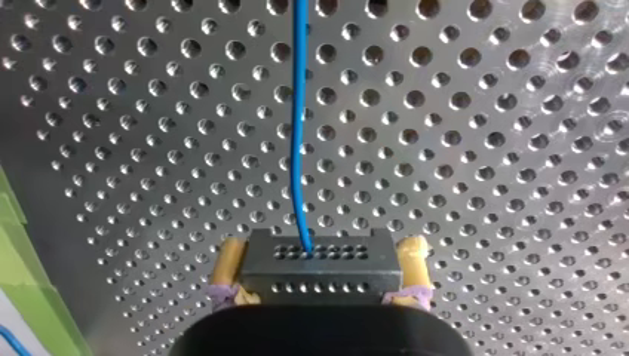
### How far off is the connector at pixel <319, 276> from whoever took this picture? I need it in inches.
~4.7in

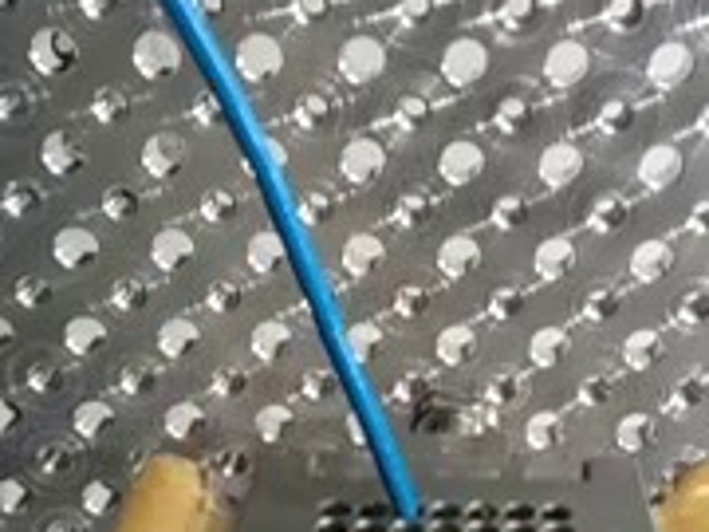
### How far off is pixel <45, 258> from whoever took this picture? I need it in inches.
~9.9in

